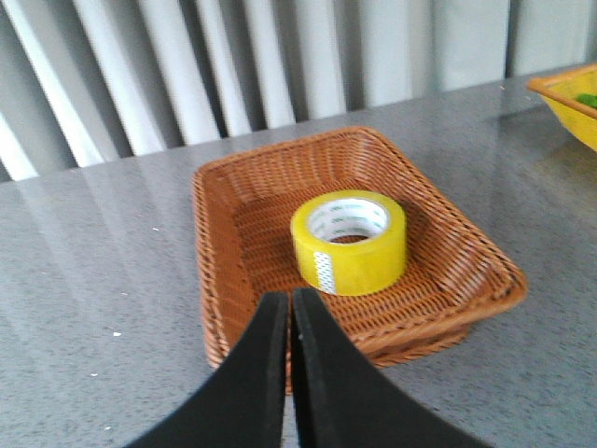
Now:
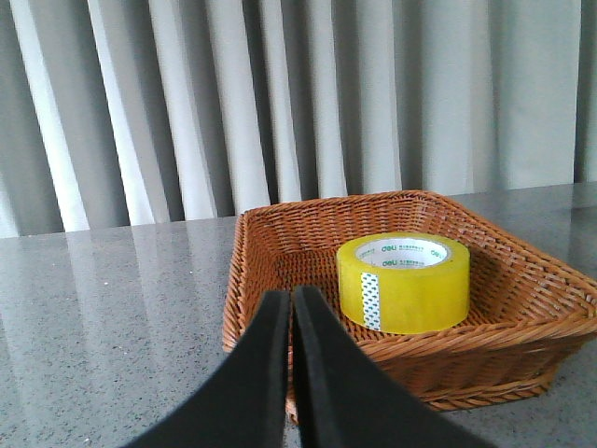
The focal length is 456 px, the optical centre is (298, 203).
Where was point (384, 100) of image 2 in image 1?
[322, 13]
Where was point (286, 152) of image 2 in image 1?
[227, 77]
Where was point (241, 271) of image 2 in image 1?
[208, 259]
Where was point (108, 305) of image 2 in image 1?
[86, 279]
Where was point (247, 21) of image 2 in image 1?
out of view
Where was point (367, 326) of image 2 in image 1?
[323, 290]
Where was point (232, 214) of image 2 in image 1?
[181, 144]
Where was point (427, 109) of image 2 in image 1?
[366, 18]
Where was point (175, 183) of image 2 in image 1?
[115, 118]
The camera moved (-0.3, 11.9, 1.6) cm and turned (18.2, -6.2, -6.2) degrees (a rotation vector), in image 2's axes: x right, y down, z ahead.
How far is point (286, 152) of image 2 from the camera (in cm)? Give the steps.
In image 1: (227, 77)
Lens distortion: small
With the camera's turn undone = (227, 77) rotated by (-18.2, 6.2, 6.2) degrees = (285, 221)
Parallax in y = 221 − 152 = 69 px
Pixels from centre = 221 − 203 = 18 px
Depth = (focal length × move down − pixels from centre × move ahead) ÷ parallax = (456 × 11.9 − 18 × 1.6) ÷ 69 = (5426.4 − 28.8) ÷ 69 = 5397.6 ÷ 69 = 78.2 cm
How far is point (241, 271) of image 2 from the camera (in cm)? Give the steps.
In image 1: (208, 259)
Lens distortion: small
With the camera's turn undone = (208, 259) rotated by (-18.2, 6.2, 6.2) degrees = (239, 406)
Parallax in y = 406 − 271 = 135 px
Pixels from centre = 406 − 203 = 203 px
Depth = (focal length × move down − pixels from centre × move ahead) ÷ parallax = (456 × 11.9 − 203 × 1.6) ÷ 135 = (5426.4 − 324.8) ÷ 135 = 5101.6 ÷ 135 = 37.8 cm
